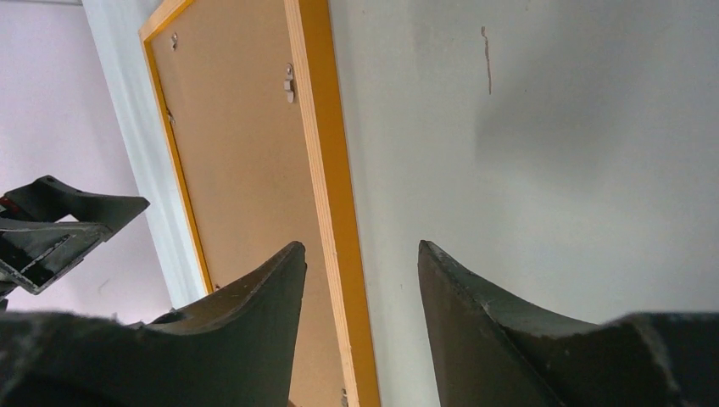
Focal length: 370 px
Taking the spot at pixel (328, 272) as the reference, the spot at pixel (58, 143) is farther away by 19.8 in.
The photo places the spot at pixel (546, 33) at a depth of 5.0 in.
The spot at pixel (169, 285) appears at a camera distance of 32.4 in.
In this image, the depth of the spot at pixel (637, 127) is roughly 4.5 in.
